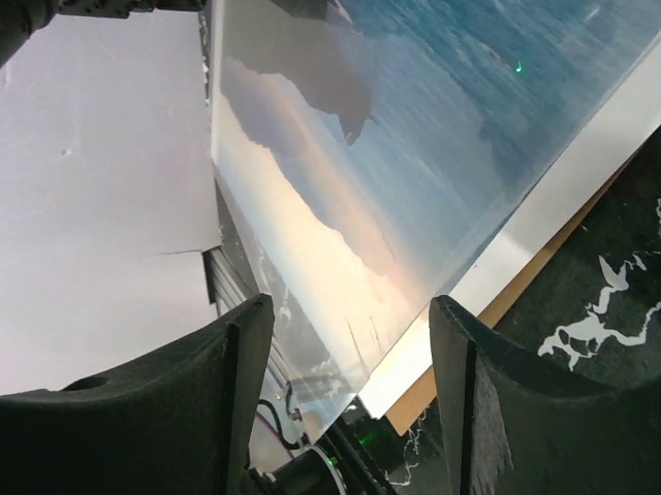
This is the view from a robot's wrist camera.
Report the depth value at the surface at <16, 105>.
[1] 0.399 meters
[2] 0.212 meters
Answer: [1] 0.399 meters
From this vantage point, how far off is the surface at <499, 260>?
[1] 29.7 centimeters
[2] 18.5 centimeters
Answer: [2] 18.5 centimeters
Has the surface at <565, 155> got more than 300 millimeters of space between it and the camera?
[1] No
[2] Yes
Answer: [1] No
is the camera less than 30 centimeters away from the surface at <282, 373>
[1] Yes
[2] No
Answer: [2] No
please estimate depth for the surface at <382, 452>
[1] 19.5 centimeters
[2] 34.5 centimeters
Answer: [2] 34.5 centimeters
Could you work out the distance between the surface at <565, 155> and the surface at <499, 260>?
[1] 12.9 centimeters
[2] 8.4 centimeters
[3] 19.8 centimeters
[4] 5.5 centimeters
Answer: [4] 5.5 centimeters
